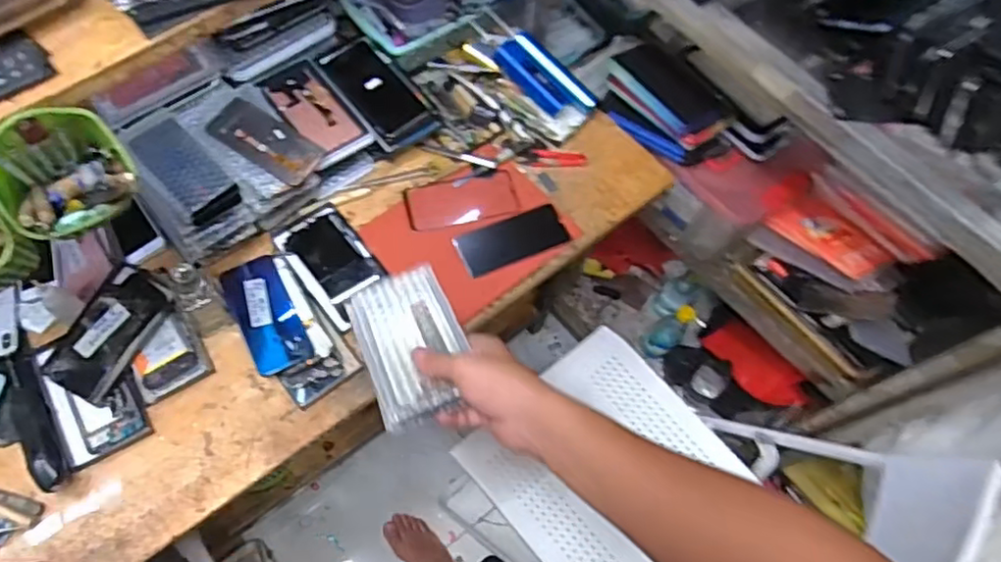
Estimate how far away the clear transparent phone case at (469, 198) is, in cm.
92.6
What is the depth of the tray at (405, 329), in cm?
60.6
